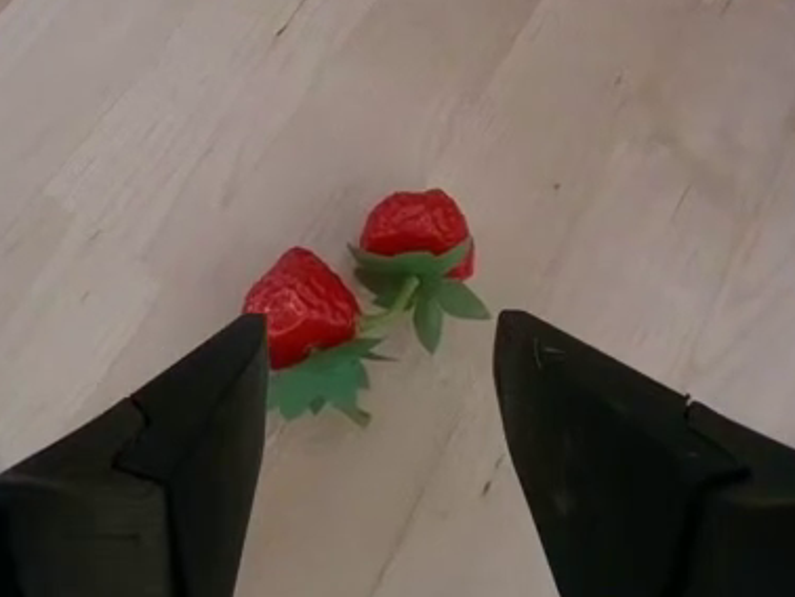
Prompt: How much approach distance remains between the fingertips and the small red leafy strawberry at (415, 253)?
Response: 6.8 centimeters in the pointing direction.

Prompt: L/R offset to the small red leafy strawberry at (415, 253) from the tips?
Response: My estimate is 1.9 centimeters right.

